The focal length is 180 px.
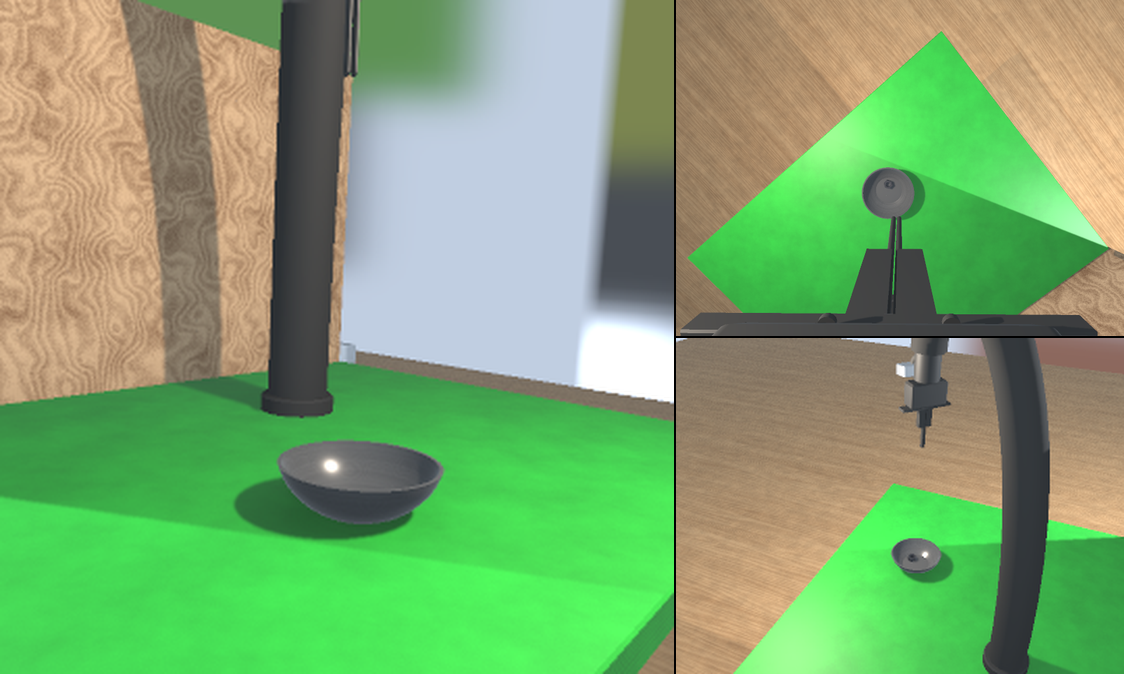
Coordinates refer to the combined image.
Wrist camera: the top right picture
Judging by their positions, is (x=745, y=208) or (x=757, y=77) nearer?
(x=745, y=208)

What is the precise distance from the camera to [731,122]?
1117 millimetres

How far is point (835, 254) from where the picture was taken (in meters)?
0.476

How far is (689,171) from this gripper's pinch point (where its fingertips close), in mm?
1694

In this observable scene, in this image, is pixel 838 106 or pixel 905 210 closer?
pixel 905 210

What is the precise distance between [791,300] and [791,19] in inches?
55.43

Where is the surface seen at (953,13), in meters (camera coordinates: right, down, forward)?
(0.315, -0.912, 1.044)

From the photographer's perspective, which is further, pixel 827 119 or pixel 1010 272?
pixel 827 119

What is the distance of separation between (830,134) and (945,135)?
0.940 ft

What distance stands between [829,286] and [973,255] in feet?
1.306

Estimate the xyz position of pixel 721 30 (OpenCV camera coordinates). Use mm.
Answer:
(-1071, -824, 1063)

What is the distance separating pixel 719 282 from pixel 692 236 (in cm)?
115.4

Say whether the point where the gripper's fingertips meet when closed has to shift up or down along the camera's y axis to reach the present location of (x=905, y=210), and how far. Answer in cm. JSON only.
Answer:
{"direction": "down", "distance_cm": 5.6}

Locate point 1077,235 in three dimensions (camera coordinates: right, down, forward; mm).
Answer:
(465, 175, 465)

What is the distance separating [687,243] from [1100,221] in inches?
108.68

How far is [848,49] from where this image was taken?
42.08 inches

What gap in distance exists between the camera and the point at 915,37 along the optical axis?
105.9 centimetres

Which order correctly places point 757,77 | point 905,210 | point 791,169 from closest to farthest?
point 905,210 → point 791,169 → point 757,77

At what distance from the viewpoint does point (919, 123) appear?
1.441ft

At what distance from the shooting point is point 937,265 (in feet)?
1.565

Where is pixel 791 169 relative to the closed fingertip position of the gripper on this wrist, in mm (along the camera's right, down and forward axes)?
(-275, -41, 304)

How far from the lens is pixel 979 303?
1.598 ft

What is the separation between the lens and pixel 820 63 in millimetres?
1078

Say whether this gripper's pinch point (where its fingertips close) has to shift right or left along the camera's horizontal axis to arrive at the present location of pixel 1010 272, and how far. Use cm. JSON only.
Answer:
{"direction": "right", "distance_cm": 30.2}

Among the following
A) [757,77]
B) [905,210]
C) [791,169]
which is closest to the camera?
[905,210]

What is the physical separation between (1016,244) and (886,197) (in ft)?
1.196

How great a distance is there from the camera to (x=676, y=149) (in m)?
1.137
